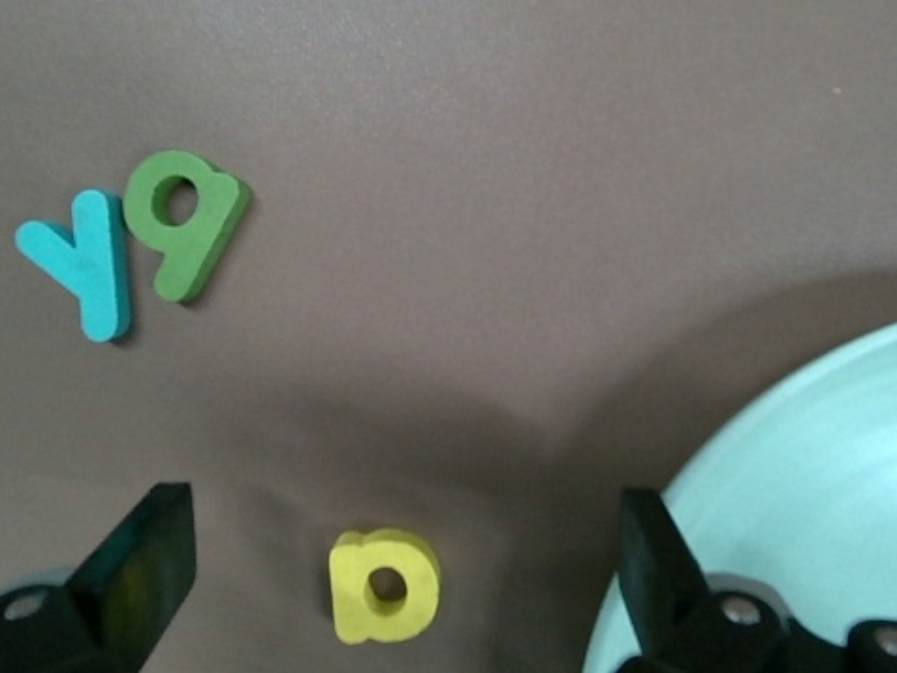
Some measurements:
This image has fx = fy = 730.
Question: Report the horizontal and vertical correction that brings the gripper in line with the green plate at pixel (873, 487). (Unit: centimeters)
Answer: Right by 10.6 centimeters; up by 0.3 centimeters.

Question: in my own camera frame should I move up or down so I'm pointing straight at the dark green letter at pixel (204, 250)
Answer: Up.

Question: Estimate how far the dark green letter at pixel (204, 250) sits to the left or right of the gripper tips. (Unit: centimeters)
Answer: Left by 4.8 centimeters.

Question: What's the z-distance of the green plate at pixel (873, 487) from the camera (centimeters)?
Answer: Roughly 16.7 centimeters.

